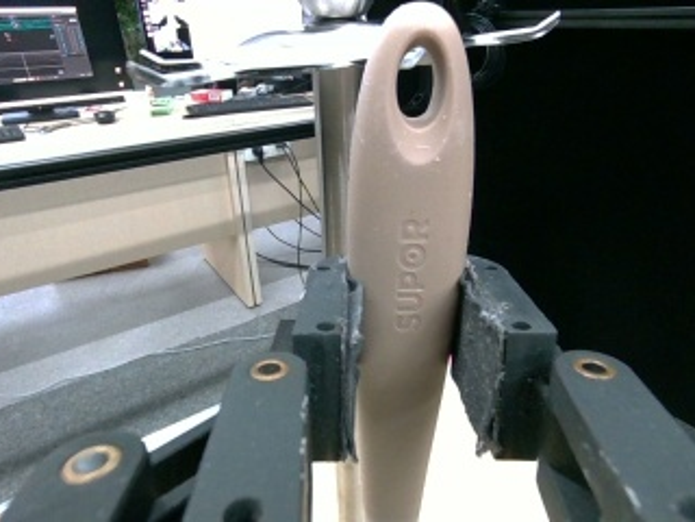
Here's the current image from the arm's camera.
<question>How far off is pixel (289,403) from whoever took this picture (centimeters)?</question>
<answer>6.4 centimeters</answer>
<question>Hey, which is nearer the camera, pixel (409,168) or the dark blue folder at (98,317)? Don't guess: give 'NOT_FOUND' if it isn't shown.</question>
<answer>NOT_FOUND</answer>
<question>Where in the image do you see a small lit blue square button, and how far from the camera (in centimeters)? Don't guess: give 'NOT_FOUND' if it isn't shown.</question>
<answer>NOT_FOUND</answer>
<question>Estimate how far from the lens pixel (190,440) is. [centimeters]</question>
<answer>7.0 centimeters</answer>
